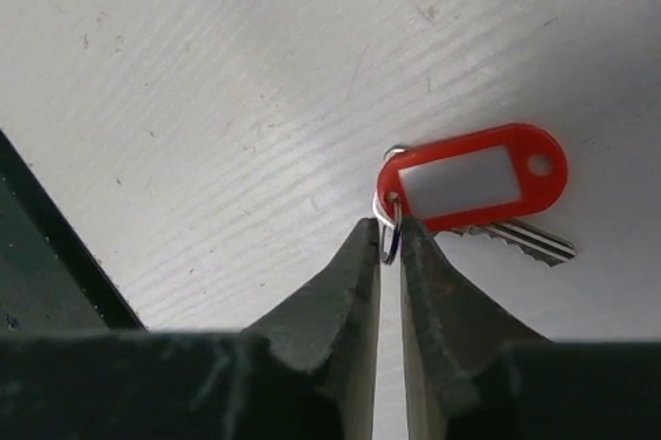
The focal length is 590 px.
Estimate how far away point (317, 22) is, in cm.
14.9
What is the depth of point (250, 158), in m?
0.175
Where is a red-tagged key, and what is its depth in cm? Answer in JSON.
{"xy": [476, 178], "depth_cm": 14.5}
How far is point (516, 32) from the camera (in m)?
0.129
